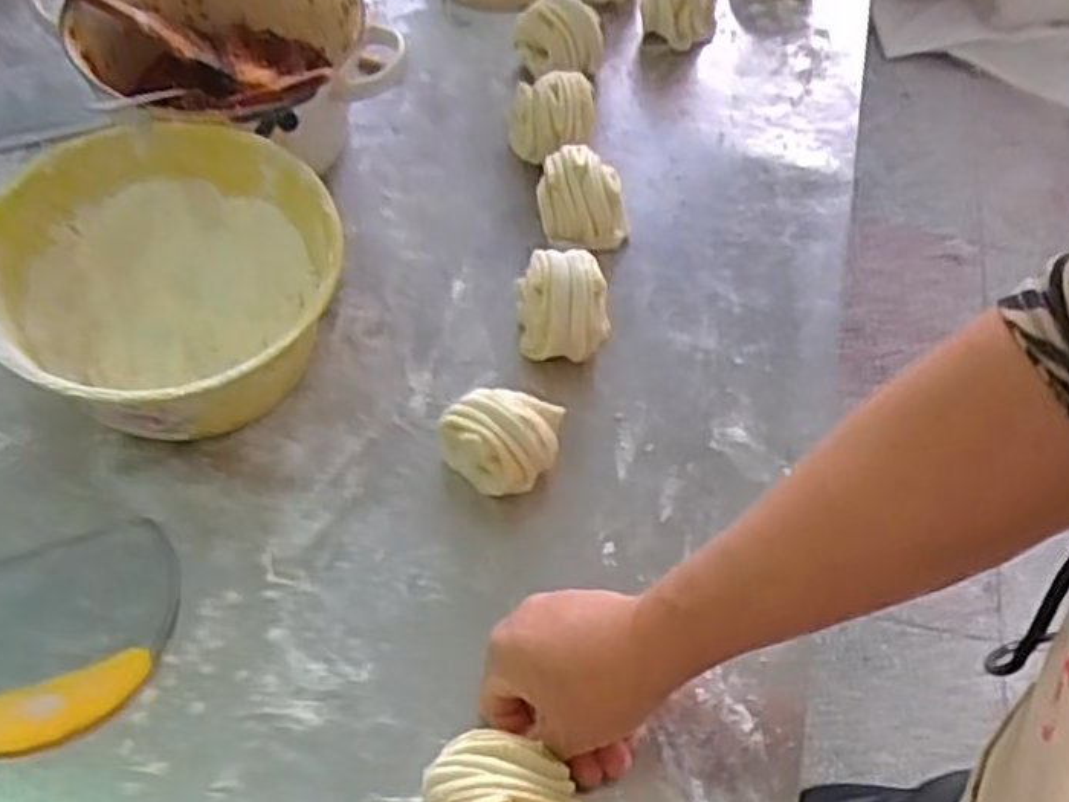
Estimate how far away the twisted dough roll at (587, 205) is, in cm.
69.6
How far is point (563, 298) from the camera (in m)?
0.629
